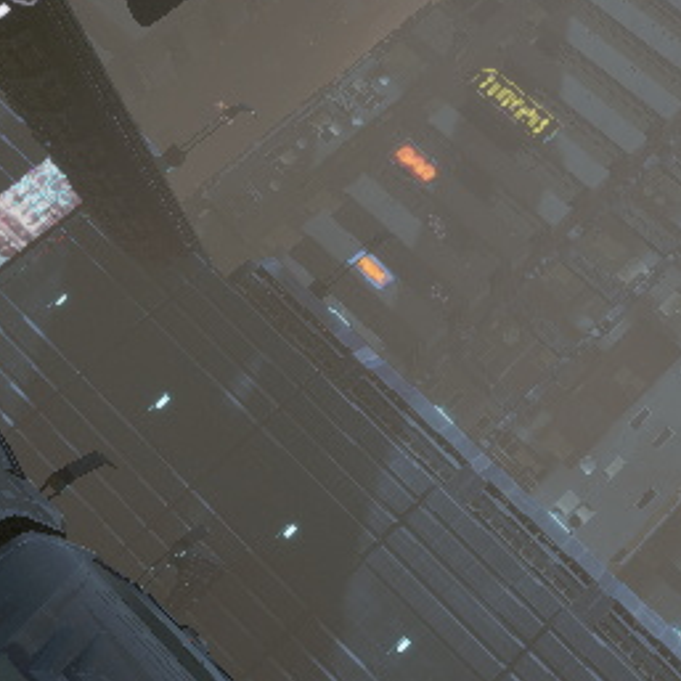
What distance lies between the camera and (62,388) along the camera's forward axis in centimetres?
3225

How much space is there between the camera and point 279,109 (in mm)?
66110

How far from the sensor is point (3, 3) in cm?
2276

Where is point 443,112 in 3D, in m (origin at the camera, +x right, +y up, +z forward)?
(5.82, 11.82, 46.59)

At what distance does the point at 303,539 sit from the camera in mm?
28820

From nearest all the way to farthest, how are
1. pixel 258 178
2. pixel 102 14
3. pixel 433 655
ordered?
1. pixel 433 655
2. pixel 258 178
3. pixel 102 14

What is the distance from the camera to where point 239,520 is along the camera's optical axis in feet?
96.4

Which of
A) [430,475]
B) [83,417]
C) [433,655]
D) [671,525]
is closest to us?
[433,655]

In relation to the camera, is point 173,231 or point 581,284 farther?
point 581,284

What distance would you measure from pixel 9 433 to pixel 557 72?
108ft

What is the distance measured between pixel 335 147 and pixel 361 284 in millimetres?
9199

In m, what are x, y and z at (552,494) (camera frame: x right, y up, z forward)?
(10.61, -7.70, 40.45)

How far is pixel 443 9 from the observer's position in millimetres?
51139

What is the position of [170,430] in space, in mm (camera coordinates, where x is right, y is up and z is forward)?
(-5749, -3364, 31046)

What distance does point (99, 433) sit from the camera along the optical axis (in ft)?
102

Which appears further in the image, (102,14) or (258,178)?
(102,14)

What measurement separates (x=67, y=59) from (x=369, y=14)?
4586 centimetres

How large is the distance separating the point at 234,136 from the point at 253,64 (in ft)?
18.3

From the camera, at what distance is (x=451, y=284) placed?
4248cm

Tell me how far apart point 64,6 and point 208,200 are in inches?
993

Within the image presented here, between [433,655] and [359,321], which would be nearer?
[433,655]

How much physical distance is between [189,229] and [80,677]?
21025mm

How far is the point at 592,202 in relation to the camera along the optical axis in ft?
148
